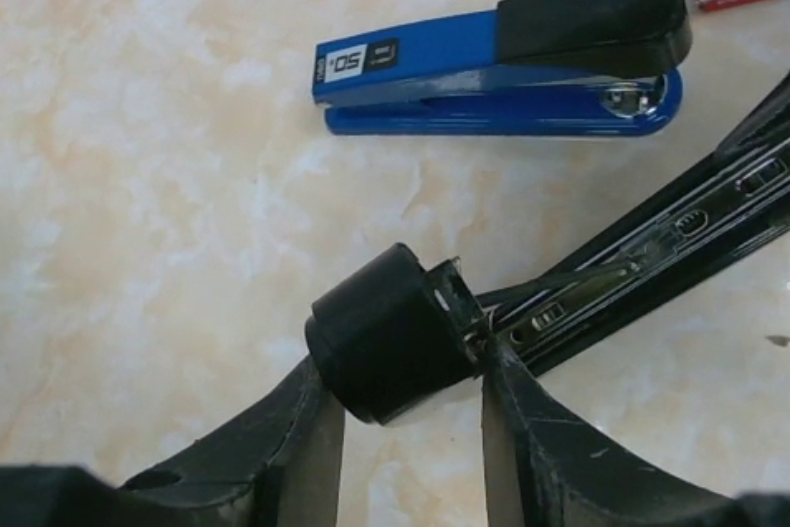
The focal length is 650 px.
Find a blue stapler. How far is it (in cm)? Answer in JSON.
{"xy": [575, 60], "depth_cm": 22.2}
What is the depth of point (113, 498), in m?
0.041
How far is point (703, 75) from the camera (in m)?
0.270
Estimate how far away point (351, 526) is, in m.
0.266
